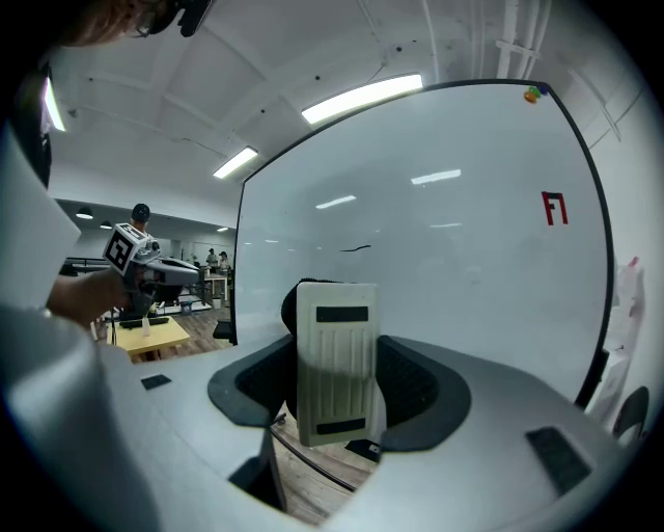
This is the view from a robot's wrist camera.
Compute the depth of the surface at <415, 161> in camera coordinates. ~10.2 in.
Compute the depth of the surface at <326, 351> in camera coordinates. ~3.4 in.
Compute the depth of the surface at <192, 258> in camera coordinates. ~165.6 in.
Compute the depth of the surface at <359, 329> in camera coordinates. ~3.6 in.
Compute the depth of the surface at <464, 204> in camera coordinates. ~8.3 in.
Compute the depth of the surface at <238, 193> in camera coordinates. ~166.4 in.
